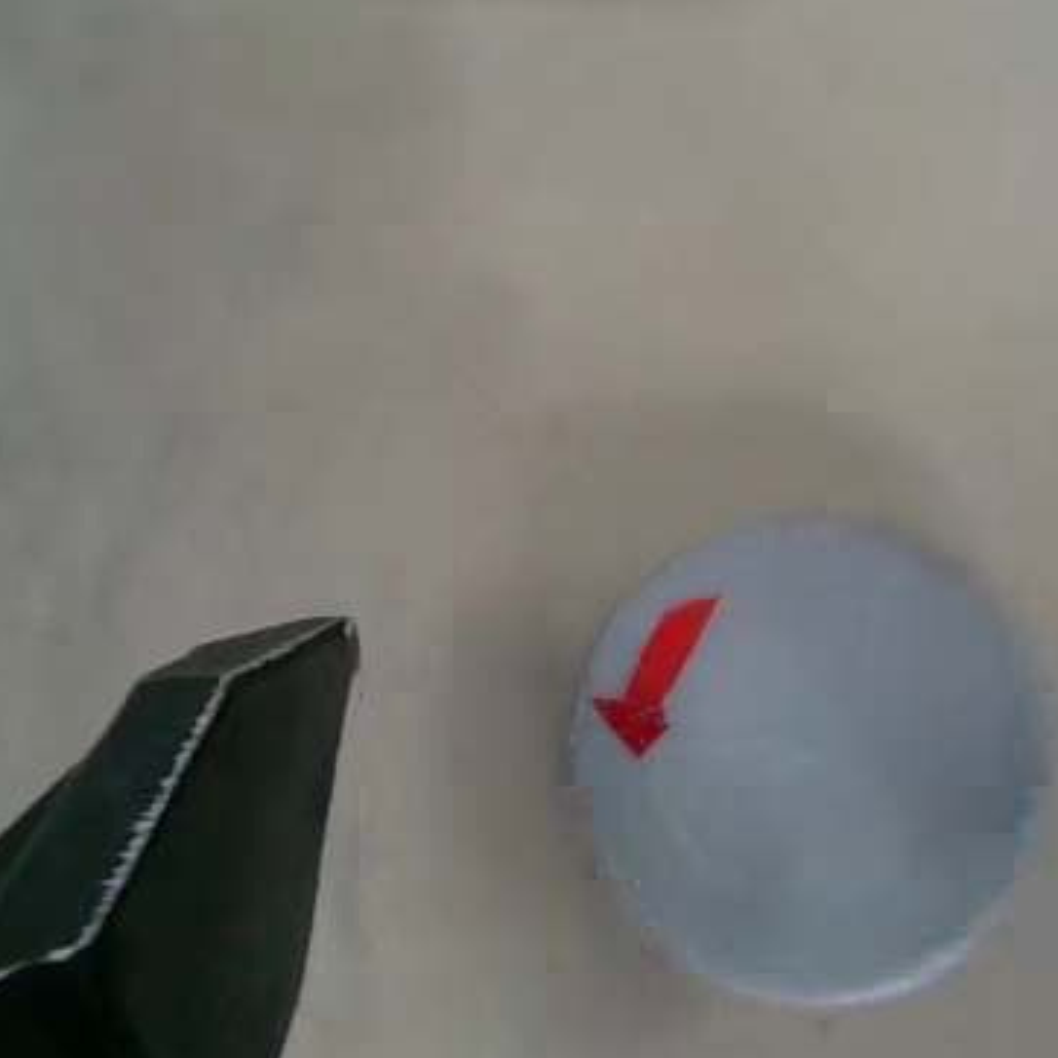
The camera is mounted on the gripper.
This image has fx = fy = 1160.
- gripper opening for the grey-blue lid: 0.048 metres
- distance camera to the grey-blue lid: 0.116 metres
